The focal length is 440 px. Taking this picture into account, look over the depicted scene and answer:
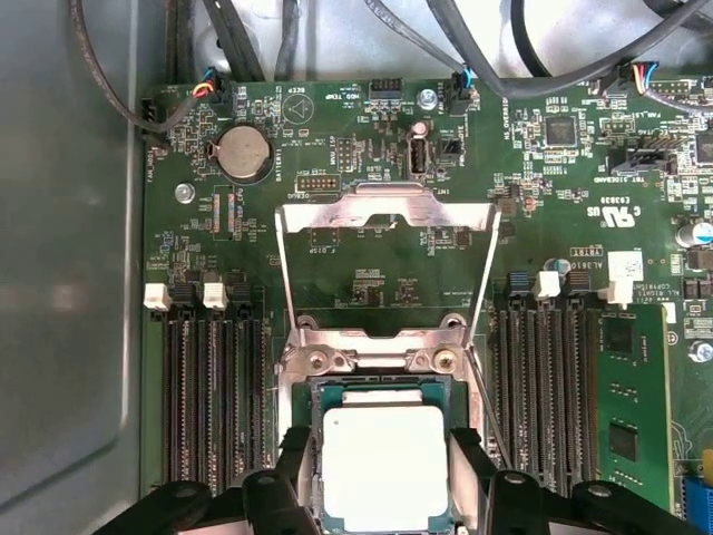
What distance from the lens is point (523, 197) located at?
0.556 ft

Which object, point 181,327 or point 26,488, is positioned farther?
point 181,327

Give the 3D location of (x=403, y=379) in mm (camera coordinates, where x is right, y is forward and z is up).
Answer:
(18, 161, -39)

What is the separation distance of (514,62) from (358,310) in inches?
4.87

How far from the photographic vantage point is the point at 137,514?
94mm

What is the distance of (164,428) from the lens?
6.40 inches

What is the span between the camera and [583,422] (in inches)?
6.30

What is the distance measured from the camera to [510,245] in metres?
0.168

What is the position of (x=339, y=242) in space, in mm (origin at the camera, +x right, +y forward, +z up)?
(-6, 169, 11)

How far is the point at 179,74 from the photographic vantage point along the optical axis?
7.41 inches

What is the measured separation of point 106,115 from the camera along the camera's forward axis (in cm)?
15.1

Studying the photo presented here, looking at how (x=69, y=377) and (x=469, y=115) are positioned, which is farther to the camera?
(x=469, y=115)

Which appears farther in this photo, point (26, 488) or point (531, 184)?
point (531, 184)

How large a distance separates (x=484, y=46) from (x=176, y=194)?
0.463ft

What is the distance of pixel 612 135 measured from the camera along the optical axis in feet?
0.560

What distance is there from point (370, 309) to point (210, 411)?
71 millimetres

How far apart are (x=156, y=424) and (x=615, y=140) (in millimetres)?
206

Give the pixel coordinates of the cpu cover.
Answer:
(335,211)
